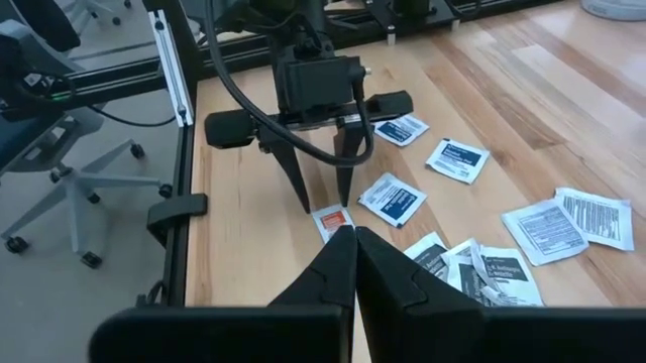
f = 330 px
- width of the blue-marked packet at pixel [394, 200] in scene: 0.05 m
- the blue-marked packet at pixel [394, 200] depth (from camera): 0.32 m
